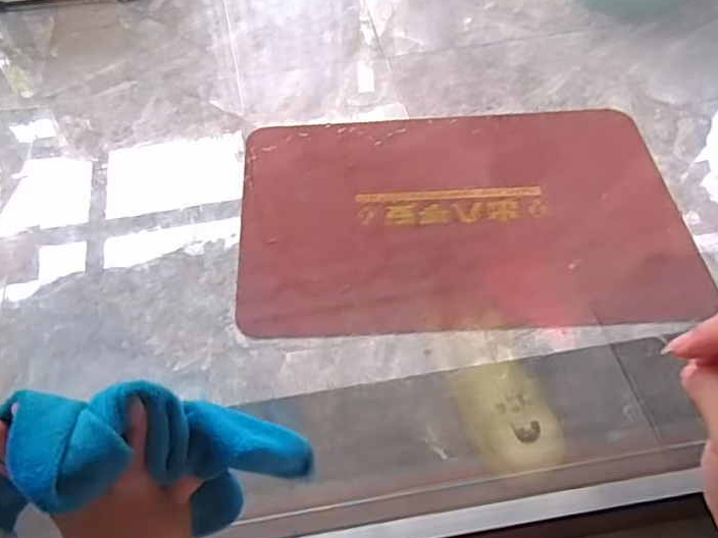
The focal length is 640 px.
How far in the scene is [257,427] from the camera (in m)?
0.368

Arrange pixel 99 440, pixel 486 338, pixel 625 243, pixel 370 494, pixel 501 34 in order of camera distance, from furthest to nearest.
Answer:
1. pixel 501 34
2. pixel 625 243
3. pixel 486 338
4. pixel 370 494
5. pixel 99 440

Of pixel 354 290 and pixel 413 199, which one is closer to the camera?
pixel 354 290

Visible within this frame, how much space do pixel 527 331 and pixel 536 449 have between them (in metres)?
0.207

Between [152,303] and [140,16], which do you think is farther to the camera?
[140,16]

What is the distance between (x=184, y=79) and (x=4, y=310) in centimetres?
64.0

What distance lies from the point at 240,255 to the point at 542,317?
0.516m

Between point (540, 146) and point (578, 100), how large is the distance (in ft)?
0.572

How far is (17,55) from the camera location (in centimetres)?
150.4

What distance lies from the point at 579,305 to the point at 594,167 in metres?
0.342

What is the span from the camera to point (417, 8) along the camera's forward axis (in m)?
1.556

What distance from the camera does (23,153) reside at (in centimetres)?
130.8

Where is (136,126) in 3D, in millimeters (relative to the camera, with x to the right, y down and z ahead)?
(-490, -314, 1345)

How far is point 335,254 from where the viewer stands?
112.0cm

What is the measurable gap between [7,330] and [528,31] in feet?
4.211

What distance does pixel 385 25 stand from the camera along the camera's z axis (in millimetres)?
1529

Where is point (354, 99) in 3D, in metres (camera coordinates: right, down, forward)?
(-0.014, -0.377, 1.383)

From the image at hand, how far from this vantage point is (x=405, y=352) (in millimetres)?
1025

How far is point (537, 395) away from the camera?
3.089ft

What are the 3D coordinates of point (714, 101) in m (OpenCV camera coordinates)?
(0.748, -0.363, 1.401)

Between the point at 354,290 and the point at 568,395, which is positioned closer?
the point at 568,395

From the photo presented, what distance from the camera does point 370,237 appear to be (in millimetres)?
1125

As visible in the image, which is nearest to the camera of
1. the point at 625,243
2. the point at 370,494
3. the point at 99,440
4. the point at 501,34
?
the point at 99,440
